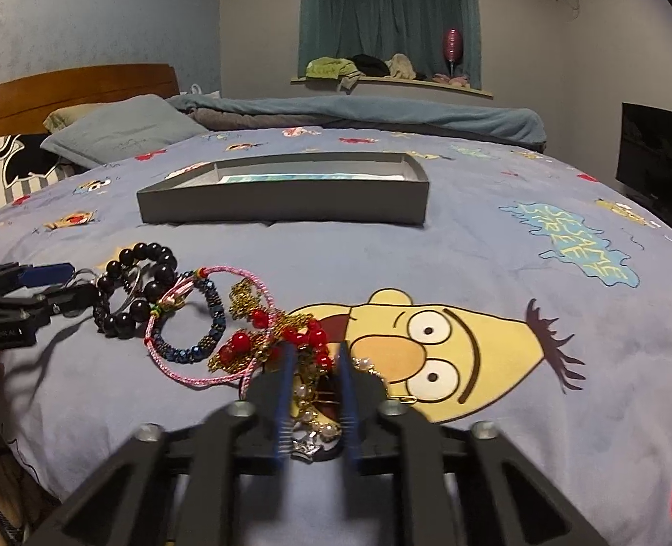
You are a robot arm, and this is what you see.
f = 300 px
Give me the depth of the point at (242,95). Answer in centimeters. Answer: It's 219.3 cm away.
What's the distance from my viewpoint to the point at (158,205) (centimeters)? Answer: 26.1 cm from the camera.
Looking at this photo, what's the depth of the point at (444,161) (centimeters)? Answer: Somewhere near 54.1 cm.
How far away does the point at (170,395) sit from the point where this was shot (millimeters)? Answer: Looks like 116 mm.
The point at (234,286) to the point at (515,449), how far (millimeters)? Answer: I get 159 mm.
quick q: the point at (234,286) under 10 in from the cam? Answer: Yes
